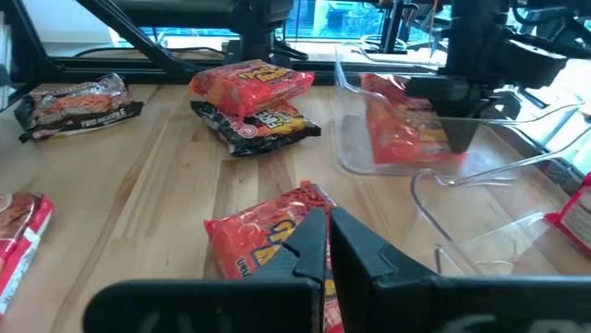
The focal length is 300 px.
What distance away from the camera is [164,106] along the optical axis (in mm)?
457

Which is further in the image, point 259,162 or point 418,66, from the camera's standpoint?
point 418,66

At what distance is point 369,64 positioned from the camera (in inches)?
23.99

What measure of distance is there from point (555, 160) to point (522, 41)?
6.41 inches

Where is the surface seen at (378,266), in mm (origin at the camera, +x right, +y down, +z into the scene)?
(16, 21, 63)

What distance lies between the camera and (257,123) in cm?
37.2

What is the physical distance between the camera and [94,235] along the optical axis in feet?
0.88

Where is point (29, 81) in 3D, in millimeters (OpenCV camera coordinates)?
(-443, -137, 483)

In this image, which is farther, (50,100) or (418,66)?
(418,66)

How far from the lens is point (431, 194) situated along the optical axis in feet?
1.12

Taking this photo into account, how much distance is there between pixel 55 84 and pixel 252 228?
48.1 centimetres

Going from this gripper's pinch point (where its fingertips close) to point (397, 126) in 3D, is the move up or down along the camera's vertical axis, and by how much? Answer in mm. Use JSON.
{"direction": "up", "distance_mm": 64}

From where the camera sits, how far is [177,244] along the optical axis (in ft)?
0.87

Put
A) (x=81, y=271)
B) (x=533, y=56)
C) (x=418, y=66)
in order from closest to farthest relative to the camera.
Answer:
(x=81, y=271)
(x=533, y=56)
(x=418, y=66)

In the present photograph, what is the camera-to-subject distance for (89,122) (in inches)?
14.92

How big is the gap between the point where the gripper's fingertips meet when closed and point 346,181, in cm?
24.3

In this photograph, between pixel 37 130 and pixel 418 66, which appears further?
pixel 418 66

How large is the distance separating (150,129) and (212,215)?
0.620 feet

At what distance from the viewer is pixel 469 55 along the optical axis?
0.32 m

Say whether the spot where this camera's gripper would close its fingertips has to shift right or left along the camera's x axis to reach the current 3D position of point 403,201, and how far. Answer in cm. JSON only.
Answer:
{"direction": "right", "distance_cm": 10.2}

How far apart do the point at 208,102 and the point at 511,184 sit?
402mm

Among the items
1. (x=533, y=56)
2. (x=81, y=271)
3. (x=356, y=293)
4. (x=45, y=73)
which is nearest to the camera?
(x=356, y=293)

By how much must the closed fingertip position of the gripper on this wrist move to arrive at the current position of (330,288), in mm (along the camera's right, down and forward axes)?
(10, 66, 99)

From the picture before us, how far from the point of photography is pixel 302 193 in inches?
10.87

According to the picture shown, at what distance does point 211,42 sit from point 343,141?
0.46 m

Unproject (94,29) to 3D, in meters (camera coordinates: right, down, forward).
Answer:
(-1.959, -1.297, 2.809)

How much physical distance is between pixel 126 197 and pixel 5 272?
106 millimetres
